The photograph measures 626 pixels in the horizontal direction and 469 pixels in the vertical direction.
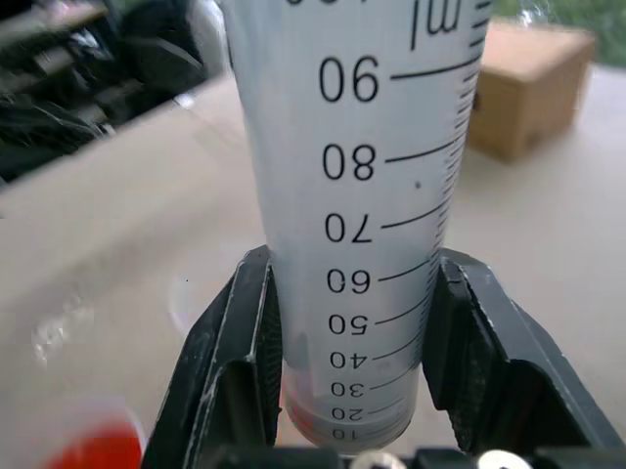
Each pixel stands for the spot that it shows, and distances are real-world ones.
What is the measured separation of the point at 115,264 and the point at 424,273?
0.41m

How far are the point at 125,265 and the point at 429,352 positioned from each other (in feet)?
1.28

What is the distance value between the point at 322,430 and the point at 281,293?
0.04 metres

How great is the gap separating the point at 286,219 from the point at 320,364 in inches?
1.26

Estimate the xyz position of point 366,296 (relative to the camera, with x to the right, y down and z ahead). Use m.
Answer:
(0.010, 0.010, 0.065)

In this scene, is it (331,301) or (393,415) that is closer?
(331,301)

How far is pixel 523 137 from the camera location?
345mm

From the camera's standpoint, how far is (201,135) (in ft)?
1.92

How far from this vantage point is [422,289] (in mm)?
70

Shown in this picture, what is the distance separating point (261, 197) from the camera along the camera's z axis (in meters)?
0.07

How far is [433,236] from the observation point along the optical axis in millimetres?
66

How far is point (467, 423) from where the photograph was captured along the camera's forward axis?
0.07 meters

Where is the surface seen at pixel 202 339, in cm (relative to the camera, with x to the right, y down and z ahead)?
(-1.7, 1.7, 6.4)

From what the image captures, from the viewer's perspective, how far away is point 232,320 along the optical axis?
0.212ft

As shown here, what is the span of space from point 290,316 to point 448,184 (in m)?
0.04

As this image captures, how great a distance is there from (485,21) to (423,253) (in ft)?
0.12

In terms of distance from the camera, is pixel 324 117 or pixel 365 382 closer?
pixel 324 117

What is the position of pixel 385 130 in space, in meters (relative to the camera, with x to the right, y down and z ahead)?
(0.011, -0.014, 0.053)

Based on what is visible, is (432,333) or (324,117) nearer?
(324,117)

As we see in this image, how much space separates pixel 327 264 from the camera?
0.06 metres

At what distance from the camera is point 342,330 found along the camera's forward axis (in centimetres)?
7.0
